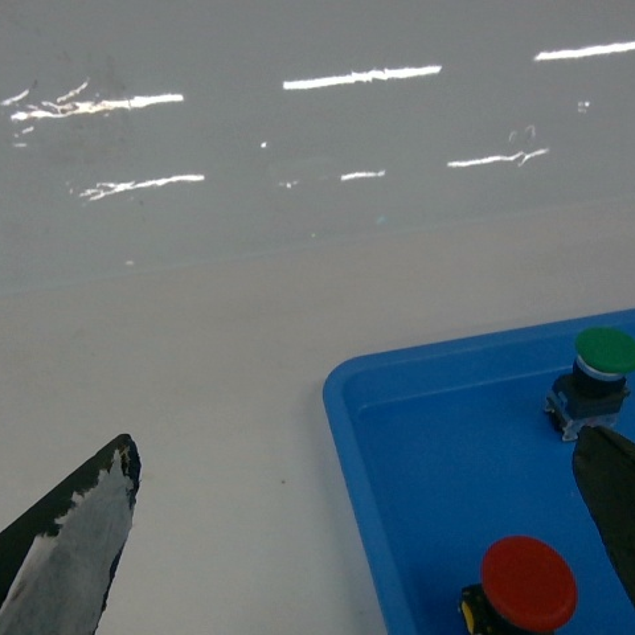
Query: which way to nudge the arm for the green button located at [610, 351], left or right
Result: Right!
Query: which way to nudge the arm for the blue tray, left or right
Result: Right!
Query: which way to nudge the arm for the red button located at [528, 581], left or right
Result: Right!
Query: How far ahead of the fingertips is the green button located at [610, 351], measured along the gripper's pointing direction?
Result: Approximately 19.8 cm.
Query: Would you say the end effector should go up or down, in its camera view, to point directly at the red button located at [528, 581]?
Result: Nudge it down.
Query: Vertically, in the tool's frame, how far is it from the tool tip's line to the blue tray?
Result: 18.7 cm down in the tool frame.
